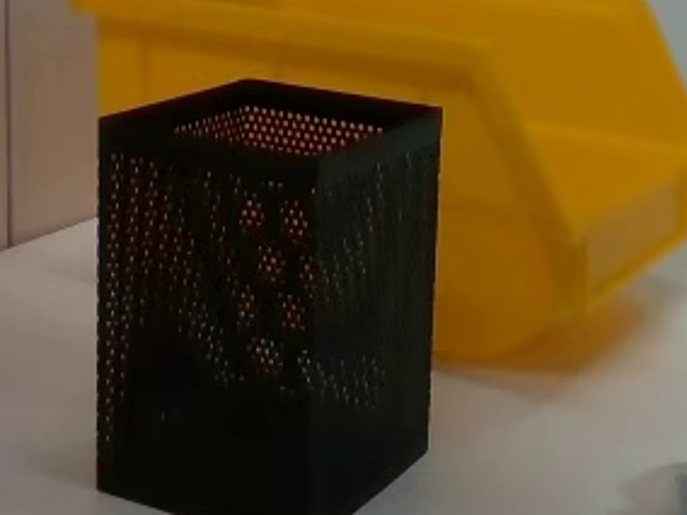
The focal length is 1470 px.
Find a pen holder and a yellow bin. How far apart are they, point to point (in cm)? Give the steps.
Pen holder: pixel (267, 211), depth ~ 38.3 cm
Yellow bin: pixel (574, 136), depth ~ 61.4 cm
Gap across the image ~ 9.4 cm
Depth gap = 61.4 - 38.3 = 23.1 cm
Straight-line distance = sqrt(gap across the image**2 + depth gap**2) = sqrt(9.4**2 + 23.1**2) = 24.9 cm
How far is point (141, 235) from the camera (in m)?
0.402
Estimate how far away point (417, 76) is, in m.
0.497
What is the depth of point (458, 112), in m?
0.494
